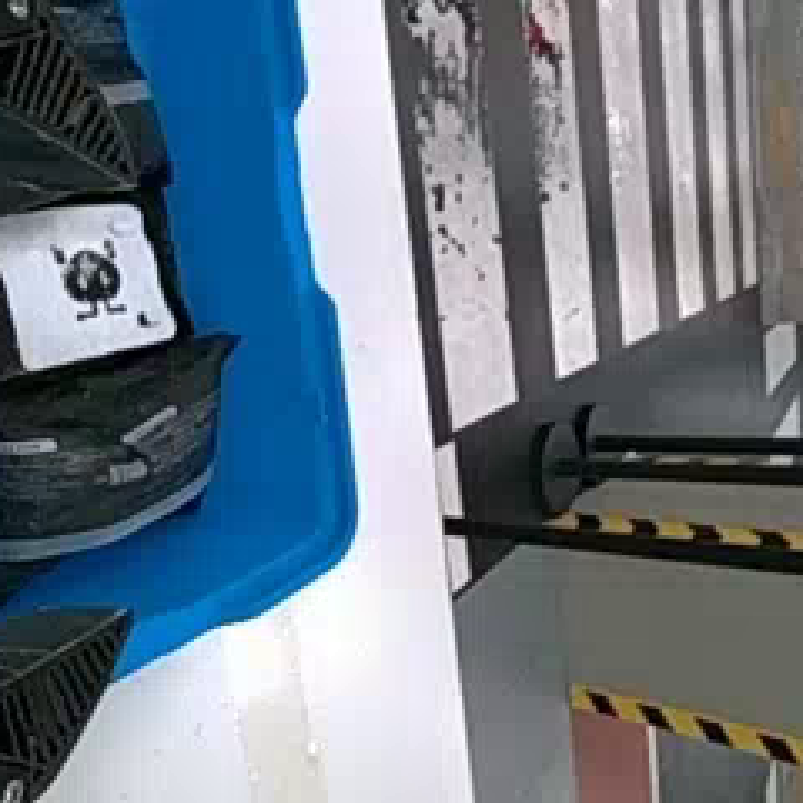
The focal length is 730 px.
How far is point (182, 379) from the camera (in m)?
0.281
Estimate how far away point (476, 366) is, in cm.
211.9
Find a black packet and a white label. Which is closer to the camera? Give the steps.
Black packet: at (68, 456), depth ≈ 23.1 cm
White label: at (78, 259), depth ≈ 25.4 cm
Depths: 23.1 < 25.4
Closer: black packet
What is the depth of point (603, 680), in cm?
253.1
